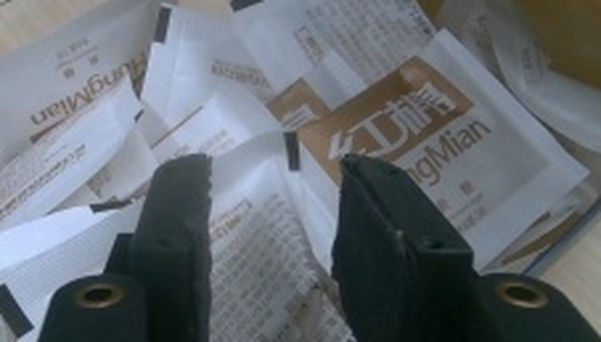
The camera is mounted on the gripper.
**i need the depth for the little paper packets at 401,144**
approx. 13.5 centimetres

**point 223,35 or point 274,261 nearer to camera**
point 274,261

**From where this photo was taken, how far away is point 435,35?**
approx. 15.4 centimetres

**How far away does point 210,91 sit from the point where this was shot?**
approx. 15.0 centimetres

**How much distance separates the camera from point 17,112?**
approx. 14.6 centimetres

**Checking: how far is point 493,83 from my camera right now?**
approx. 15.1 centimetres

**What distance separates point 109,1 from the camera?**
approx. 14.6 centimetres

